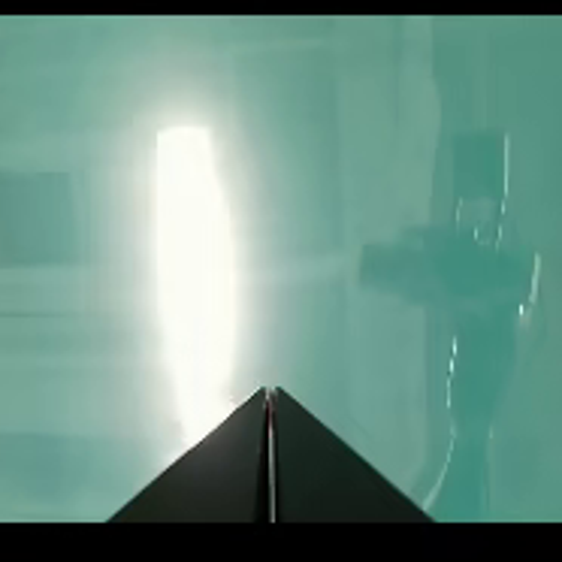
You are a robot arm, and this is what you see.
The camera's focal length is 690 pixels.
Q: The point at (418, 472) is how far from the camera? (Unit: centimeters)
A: 34.1 cm
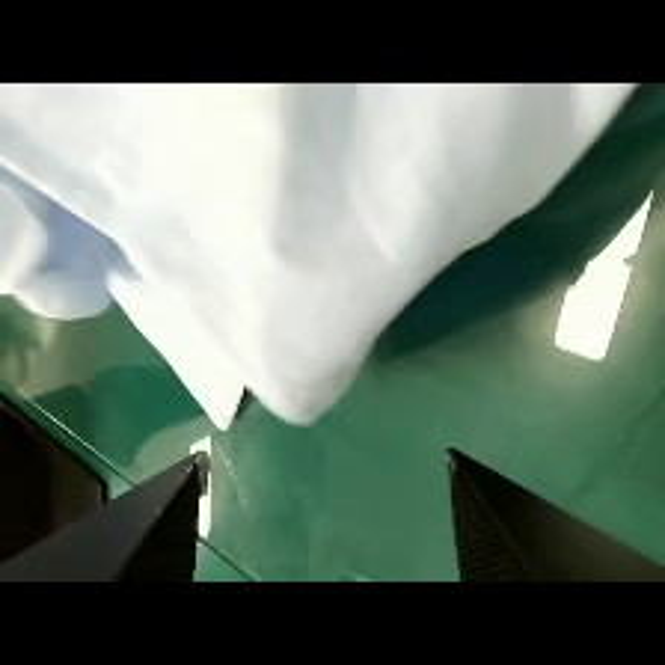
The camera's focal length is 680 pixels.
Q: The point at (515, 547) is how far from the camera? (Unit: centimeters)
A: 13.3 cm
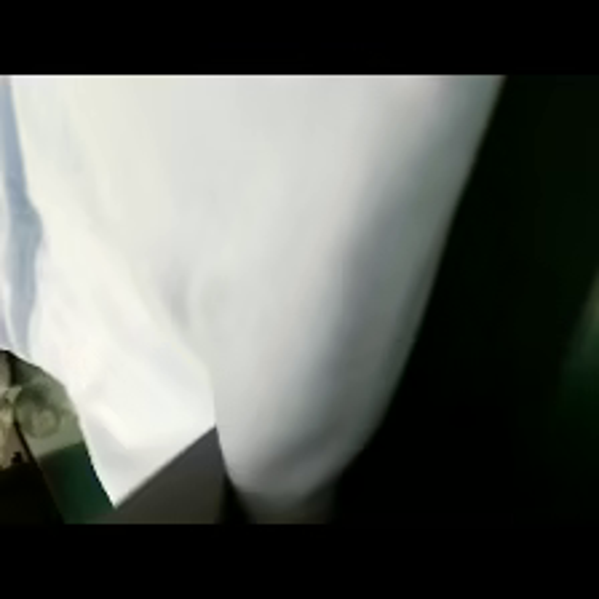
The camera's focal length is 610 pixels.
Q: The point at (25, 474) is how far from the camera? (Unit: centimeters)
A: 58.3 cm
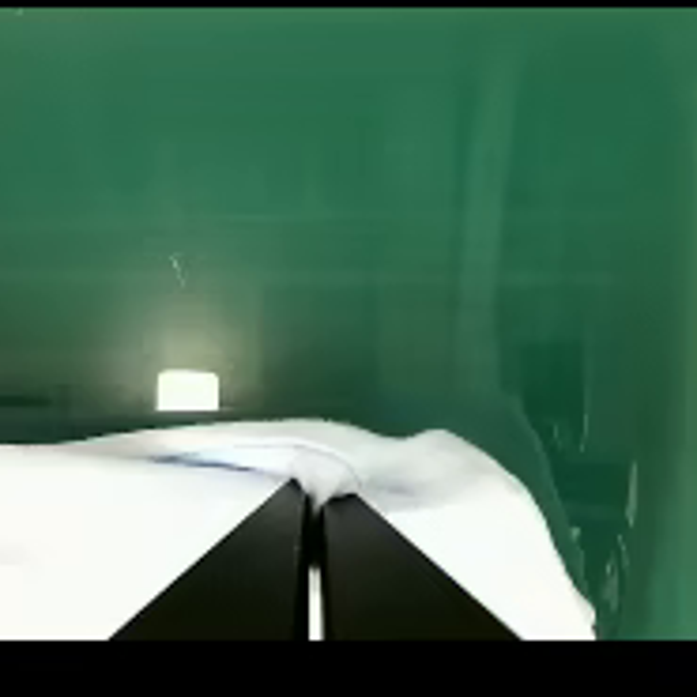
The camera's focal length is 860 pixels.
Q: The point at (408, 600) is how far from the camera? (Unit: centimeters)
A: 11.5 cm
